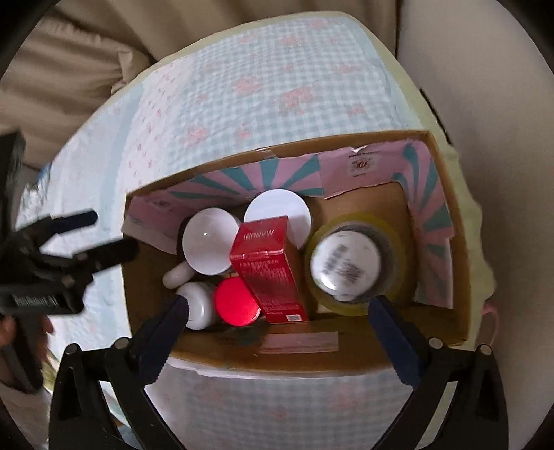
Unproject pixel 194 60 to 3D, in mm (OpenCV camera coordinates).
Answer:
(-197, -425, 364)

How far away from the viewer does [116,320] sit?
314mm

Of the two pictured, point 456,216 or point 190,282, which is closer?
point 456,216

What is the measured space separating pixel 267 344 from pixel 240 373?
40 millimetres

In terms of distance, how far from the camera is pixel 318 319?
0.21m

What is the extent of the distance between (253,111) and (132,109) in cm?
39.8

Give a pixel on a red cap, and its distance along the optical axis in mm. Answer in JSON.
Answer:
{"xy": [237, 301], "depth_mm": 206}

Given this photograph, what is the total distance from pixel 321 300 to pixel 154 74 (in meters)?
0.69

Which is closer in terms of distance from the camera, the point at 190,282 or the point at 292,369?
the point at 292,369

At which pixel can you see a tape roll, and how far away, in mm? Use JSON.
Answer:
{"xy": [398, 249], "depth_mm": 181}

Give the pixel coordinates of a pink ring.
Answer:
(492, 318)

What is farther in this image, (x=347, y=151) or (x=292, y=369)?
(x=347, y=151)

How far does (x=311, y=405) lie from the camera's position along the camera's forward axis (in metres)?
0.20

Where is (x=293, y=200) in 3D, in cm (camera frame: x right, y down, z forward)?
(1.7, -3.4, 20.7)

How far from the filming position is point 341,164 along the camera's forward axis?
0.17 m

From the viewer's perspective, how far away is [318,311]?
214 millimetres

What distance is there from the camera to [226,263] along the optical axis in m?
0.20

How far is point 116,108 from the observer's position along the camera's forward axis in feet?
1.44

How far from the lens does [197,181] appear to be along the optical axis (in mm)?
197

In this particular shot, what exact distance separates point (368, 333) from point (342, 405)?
0.13 metres
